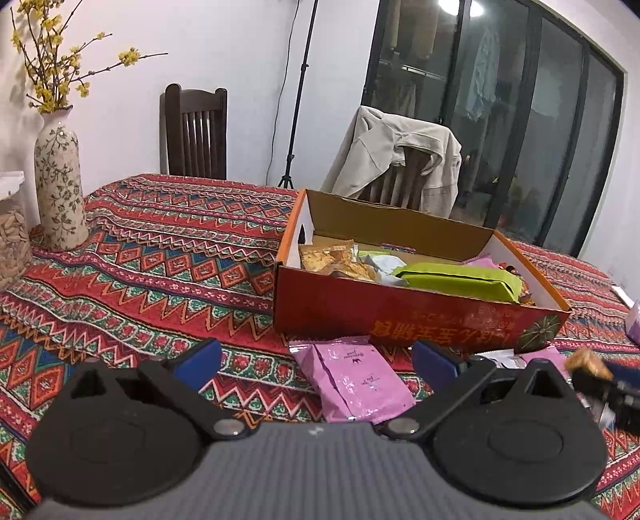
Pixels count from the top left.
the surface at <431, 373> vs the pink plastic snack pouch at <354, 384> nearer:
the surface at <431, 373>
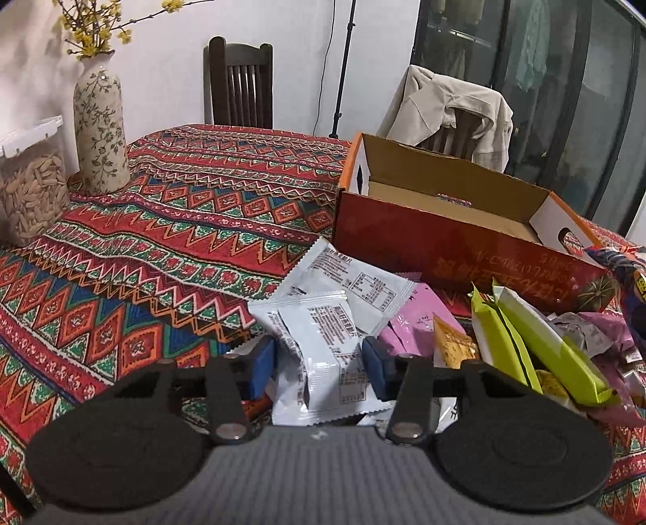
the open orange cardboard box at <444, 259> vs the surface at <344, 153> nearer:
the open orange cardboard box at <444, 259>
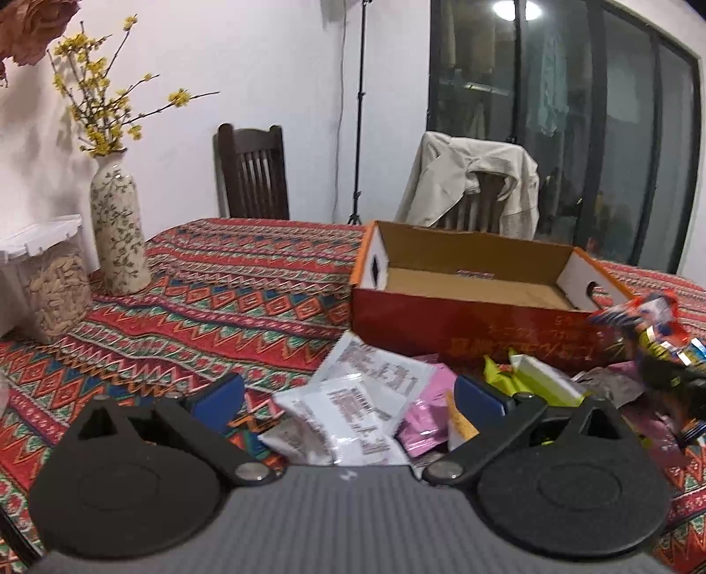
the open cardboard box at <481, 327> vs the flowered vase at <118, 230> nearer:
the open cardboard box
